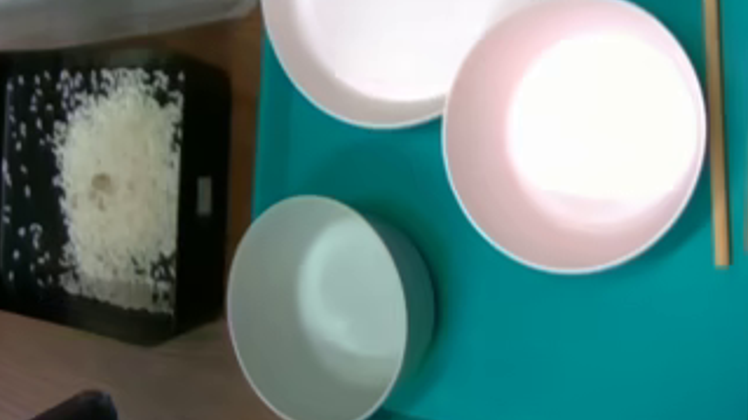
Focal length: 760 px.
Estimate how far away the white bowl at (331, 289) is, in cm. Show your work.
Real size ≈ 11.3 cm
Edge pixels: (248, 233), (396, 381)
Size in pixels = √((396 - 248)² + (381 - 233)²) = 209 px
Depth = focal length · real size / size in pixels = 760 · 11.3 / 209 = 41.1 cm
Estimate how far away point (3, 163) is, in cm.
60.5
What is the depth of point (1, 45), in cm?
57.1
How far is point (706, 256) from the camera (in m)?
0.339
